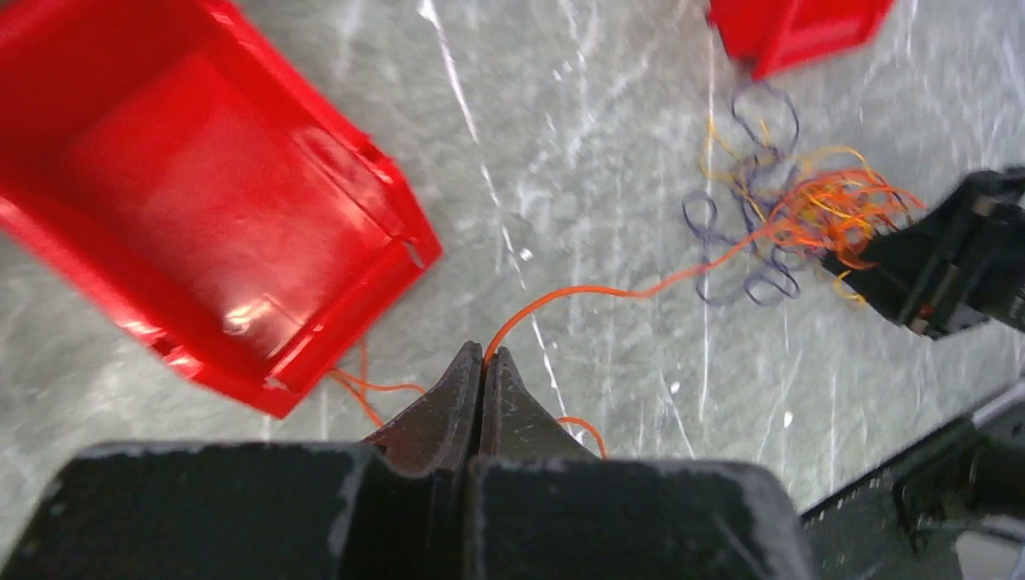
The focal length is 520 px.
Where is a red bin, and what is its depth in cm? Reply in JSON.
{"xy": [215, 206], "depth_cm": 27.5}
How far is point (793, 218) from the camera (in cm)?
39.1
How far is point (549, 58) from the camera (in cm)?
34.4
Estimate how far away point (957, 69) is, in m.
0.481
